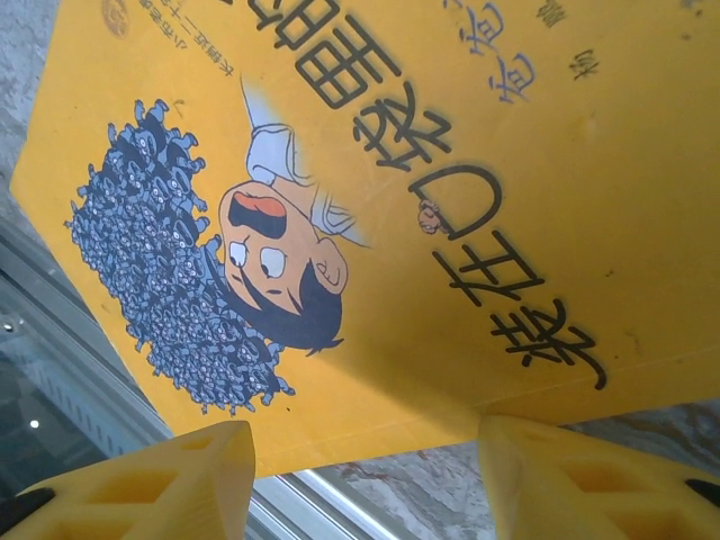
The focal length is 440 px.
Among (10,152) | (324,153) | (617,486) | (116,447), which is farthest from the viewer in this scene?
(116,447)

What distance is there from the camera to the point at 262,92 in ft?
0.31

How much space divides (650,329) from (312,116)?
0.243 ft

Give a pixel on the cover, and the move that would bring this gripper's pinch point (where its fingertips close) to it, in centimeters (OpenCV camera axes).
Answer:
(450, 169), offset (1.5, -5.4, -1.4)

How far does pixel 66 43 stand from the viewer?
0.387 ft

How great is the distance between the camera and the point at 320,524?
0.538 ft

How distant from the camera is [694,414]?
80 millimetres

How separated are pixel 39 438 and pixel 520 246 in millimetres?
405

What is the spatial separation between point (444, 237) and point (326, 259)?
0.097 ft

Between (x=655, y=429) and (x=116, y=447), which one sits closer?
(x=655, y=429)

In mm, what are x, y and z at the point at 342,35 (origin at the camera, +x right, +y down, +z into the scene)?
(-3, -43, 80)

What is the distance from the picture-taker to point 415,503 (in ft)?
0.44

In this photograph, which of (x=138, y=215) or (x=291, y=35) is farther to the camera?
(x=138, y=215)

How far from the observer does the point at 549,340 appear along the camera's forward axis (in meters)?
0.08

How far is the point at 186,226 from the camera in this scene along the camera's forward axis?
124 millimetres

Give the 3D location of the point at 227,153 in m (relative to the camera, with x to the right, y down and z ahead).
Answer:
(-0.032, -0.028, 0.105)

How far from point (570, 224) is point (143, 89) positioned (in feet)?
0.35

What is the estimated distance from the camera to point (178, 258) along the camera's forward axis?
0.434 ft
